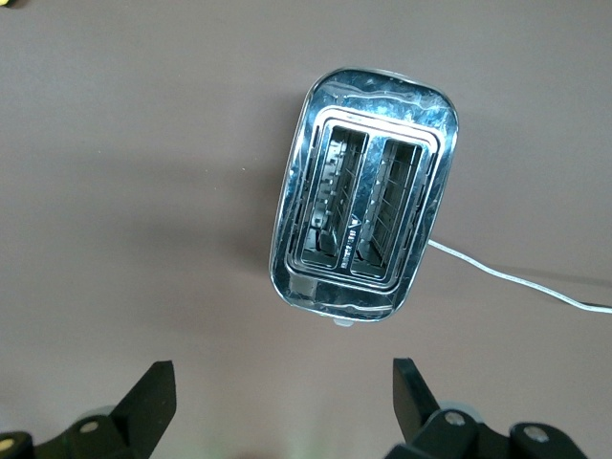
### For the spot at (98,44) and the spot at (533,364), which is farther from the camera? Answer in a sentence.
Between the spot at (98,44) and the spot at (533,364), the more distant from the lens is the spot at (533,364).

### From where the camera stands, is the spot at (351,433) or the spot at (100,142) closer? Answer in a sentence.
Between the spot at (351,433) and the spot at (100,142), the one more in the foreground is the spot at (100,142).

### Please tell me the depth of the spot at (44,287) as seen from the camera. Roughly is fine. Answer in a sentence.
The camera sees the spot at (44,287) at a depth of 23 inches.

### How far is the spot at (38,23) from where the picture was taken? Roughly is fine. Answer in a sentence.
Along the camera's viewing axis, the spot at (38,23) is 19 inches out.

